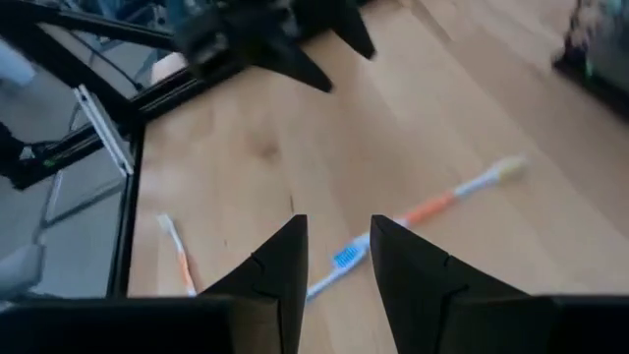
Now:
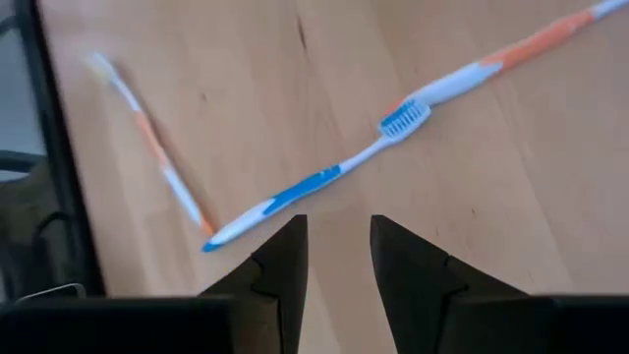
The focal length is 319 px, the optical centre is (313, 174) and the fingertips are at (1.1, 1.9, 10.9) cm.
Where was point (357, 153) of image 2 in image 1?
[319, 281]
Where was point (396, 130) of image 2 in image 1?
[343, 263]
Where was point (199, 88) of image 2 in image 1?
[224, 236]
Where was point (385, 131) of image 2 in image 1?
[336, 264]
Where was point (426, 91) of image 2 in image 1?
[361, 238]
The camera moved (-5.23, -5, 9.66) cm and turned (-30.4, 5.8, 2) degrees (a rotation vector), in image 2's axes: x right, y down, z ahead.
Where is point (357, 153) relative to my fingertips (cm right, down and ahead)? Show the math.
Match in image 1: (319, 281)
Lens distortion: small
With the camera's turn undone = (319, 281) rotated by (30.4, -5.8, -2) degrees = (287, 107)
Shift in x = 287 - 357 = -70 px
Pixels from centre = 287 - 313 = -26 px
Depth = (focal length * move right - pixels from centre * move ahead) / shift = (319 * (-5.23) - (-26) * 9.66) / (-70) = (-1668.37 - (-251.16)) / (-70) = -1417.21 / (-70) = 20.2 cm
Right of the camera = (x - centre x) * depth / focal length = (357 - 313) * 20.2 / 319 = 2.8 cm
Down from the camera = (y - centre y) * depth / focal length = (153 - 174) * 20.2 / 319 = -1.3 cm
From the fingertips = (right, down, depth) - fingertips = (2.8, -1.3, 20.2) - (1.1, 1.9, 10.9) = (1.7, -3.2, 9.3) cm
Between the fingers? no
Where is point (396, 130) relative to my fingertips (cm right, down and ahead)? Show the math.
Match in image 1: (343, 263)
Lens distortion: small
With the camera's turn undone = (343, 263) rotated by (30.4, -5.8, -2) degrees = (310, 89)
Shift in x = 310 - 396 = -86 px
Pixels from centre = 310 - 313 = -3 px
Depth = (focal length * move right - pixels from centre * move ahead) / shift = (319 * (-5.23) - (-3) * 9.66) / (-86) = (-1668.37 - (-28.98)) / (-86) = -1639.39 / (-86) = 19.1 cm
Right of the camera = (x - centre x) * depth / focal length = (396 - 313) * 19.1 / 319 = 5.0 cm
Down from the camera = (y - centre y) * depth / focal length = (130 - 174) * 19.1 / 319 = -2.6 cm
From the fingertips = (right, down, depth) - fingertips = (5.0, -2.6, 19.1) - (1.1, 1.9, 10.9) = (3.9, -4.5, 8.2) cm
Between the fingers? no
